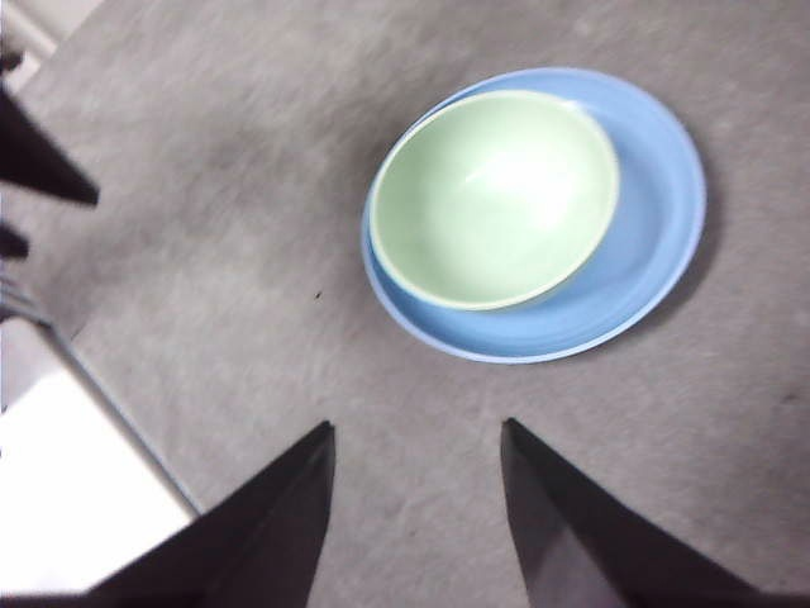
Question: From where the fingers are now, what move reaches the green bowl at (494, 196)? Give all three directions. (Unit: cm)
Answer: right by 5.1, then up by 0.2, then forward by 26.4

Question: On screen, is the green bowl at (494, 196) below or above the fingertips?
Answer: above

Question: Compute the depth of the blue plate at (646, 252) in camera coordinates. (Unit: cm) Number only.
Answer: 32.2

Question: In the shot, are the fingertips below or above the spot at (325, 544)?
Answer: above

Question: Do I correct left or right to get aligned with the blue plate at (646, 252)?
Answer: right

